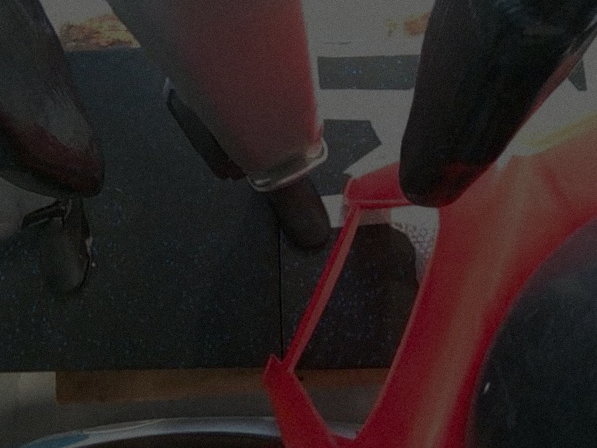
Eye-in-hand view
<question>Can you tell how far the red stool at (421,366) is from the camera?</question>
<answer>21.7 cm</answer>
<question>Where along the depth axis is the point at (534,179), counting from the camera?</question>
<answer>20.8 cm</answer>
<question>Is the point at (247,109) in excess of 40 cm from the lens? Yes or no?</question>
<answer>no</answer>
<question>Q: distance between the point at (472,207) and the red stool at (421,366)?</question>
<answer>8.7 cm</answer>
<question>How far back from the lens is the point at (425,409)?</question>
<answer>19.8 cm</answer>
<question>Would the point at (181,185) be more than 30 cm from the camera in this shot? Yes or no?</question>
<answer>yes</answer>
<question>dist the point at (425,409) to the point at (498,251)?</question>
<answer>7.8 cm</answer>
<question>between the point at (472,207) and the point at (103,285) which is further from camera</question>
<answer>the point at (103,285)</answer>
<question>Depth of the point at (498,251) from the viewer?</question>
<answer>20.4 cm</answer>
